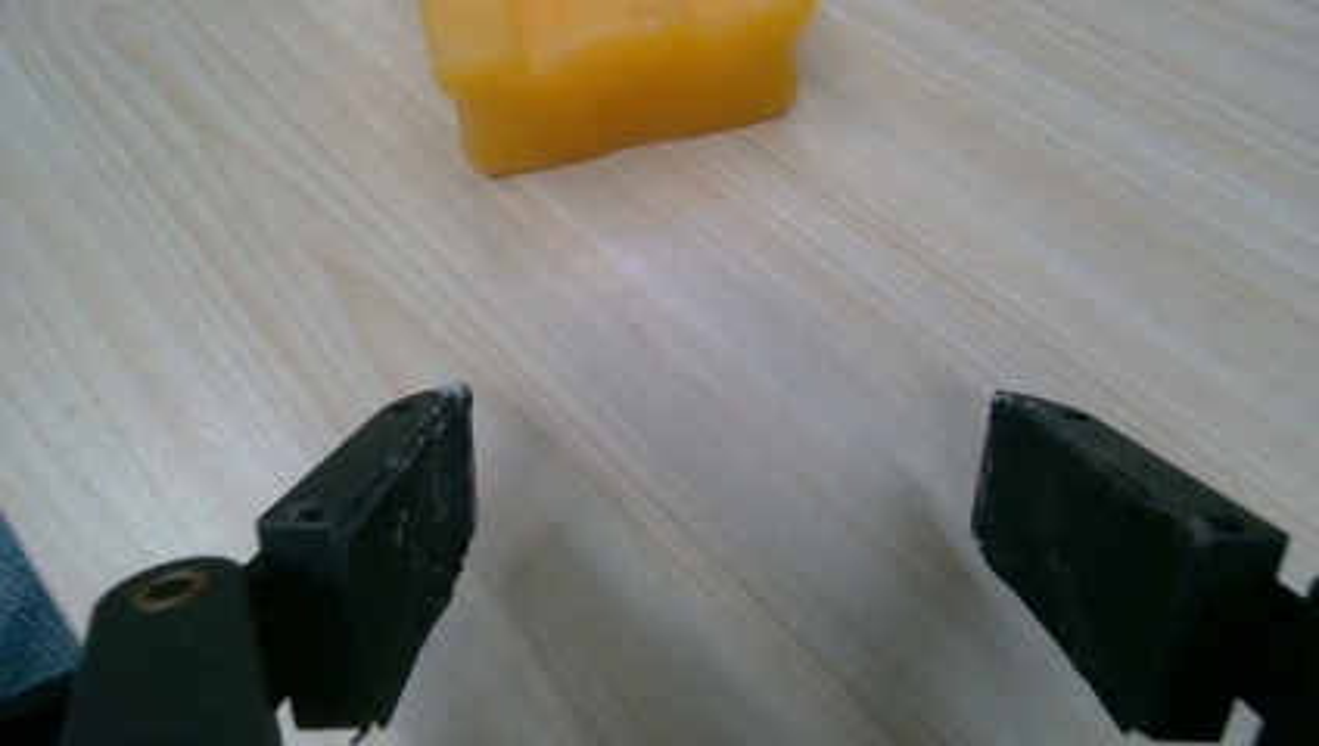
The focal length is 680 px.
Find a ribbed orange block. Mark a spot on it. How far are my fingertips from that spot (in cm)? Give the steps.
Where the fingertips would meet: at (711, 411), depth: about 11.2 cm
Ribbed orange block: at (580, 79), depth: about 12.3 cm
Forward = object depth - fingertip depth = 12.3 - 11.2 = 1.1 cm
Right of the fingertips: about -2.3 cm
Down from the fingertips: about -6.0 cm
Total distance = sqrt(forward^2 + right^2 + down^2) = sqrt(1.1^2 + (-2.3)^2 + (-6.0)^2) = 6.5 cm
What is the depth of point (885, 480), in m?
0.116
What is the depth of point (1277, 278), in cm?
13.1
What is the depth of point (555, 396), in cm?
12.3
